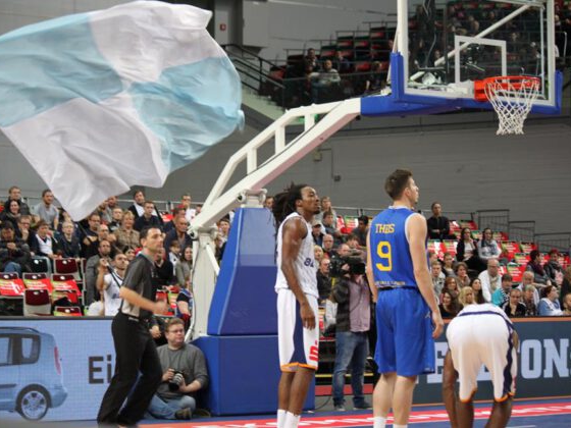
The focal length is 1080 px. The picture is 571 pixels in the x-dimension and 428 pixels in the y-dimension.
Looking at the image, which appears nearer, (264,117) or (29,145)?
(29,145)

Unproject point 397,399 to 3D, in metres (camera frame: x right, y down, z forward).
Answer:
(0.86, 1.43, 8.31)

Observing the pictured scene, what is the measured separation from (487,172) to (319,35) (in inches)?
301

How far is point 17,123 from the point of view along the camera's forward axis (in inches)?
348

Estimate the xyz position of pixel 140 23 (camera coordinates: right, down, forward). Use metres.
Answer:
(-1.33, -1.74, 9.90)

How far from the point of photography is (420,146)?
2862 centimetres

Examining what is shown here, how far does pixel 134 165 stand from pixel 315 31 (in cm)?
2387

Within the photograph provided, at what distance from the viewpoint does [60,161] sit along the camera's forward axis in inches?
355

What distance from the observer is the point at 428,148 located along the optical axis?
28.6 meters

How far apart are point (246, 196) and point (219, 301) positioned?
4.30 feet

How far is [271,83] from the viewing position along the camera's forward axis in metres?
29.8

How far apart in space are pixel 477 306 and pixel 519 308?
29.9ft

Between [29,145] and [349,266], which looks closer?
[29,145]

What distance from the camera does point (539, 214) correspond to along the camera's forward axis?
27.8m

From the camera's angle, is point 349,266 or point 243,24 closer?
point 349,266

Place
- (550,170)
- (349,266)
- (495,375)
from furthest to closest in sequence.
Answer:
1. (550,170)
2. (349,266)
3. (495,375)

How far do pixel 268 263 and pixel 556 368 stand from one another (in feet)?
17.9

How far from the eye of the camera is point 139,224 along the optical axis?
19.5 meters

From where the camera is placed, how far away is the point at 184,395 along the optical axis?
12.9 m

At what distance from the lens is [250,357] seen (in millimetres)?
12950

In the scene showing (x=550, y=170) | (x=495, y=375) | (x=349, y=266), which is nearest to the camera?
(x=495, y=375)

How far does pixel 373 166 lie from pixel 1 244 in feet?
46.1

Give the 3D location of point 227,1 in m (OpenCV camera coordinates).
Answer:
(-1.65, -6.10, 31.00)
